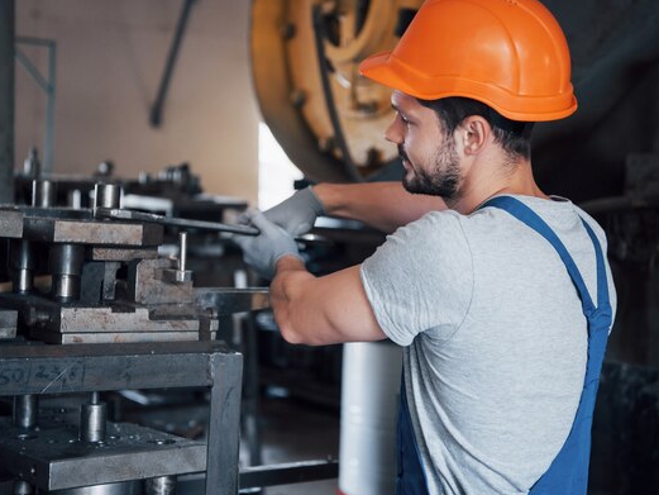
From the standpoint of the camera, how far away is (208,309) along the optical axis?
142 centimetres

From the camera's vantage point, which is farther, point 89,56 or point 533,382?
point 89,56

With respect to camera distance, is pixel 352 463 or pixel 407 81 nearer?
pixel 407 81

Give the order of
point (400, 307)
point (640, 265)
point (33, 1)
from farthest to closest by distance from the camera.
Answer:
point (33, 1), point (640, 265), point (400, 307)

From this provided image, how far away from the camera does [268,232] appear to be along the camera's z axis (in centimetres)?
154

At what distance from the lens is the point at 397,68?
4.52 feet

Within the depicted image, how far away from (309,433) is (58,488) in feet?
9.56

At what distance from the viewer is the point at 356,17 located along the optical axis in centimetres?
262

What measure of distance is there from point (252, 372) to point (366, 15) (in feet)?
4.49

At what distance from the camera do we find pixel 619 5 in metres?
1.97

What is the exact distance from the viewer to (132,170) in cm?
801

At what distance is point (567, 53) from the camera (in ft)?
4.53

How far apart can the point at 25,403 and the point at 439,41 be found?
0.80 meters

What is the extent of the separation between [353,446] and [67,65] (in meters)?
6.00

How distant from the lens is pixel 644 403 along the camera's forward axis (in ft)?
6.12

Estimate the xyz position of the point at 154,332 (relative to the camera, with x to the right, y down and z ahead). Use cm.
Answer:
(-23, 11, 135)

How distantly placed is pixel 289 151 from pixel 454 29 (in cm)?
146

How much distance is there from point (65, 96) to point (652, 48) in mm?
6314

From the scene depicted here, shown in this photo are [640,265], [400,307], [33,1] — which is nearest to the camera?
[400,307]

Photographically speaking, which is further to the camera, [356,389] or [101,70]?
[101,70]

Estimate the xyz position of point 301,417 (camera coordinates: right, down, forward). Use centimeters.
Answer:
(-12, 73, 441)

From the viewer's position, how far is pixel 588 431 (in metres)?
1.39

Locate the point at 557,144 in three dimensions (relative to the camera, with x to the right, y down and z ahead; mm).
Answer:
(474, -213, 2123)
